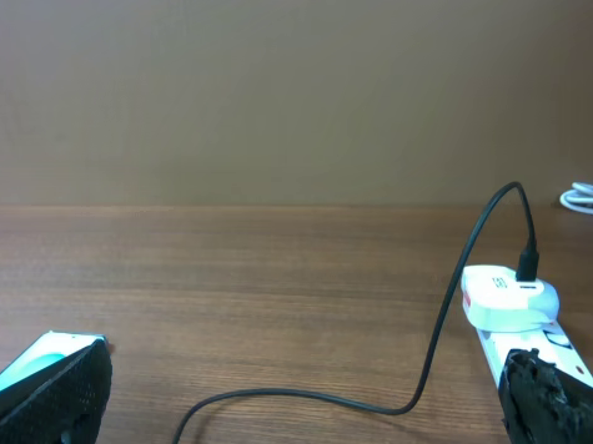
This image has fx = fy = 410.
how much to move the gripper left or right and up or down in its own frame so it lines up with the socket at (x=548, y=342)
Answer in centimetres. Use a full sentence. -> To center the socket at (x=548, y=342) on the tool axis, the gripper moves 19.1 centimetres right and 15.2 centimetres down.
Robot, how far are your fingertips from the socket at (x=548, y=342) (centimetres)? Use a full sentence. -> From the fingertips, the distance to the socket at (x=548, y=342) comes to 30.4 centimetres.
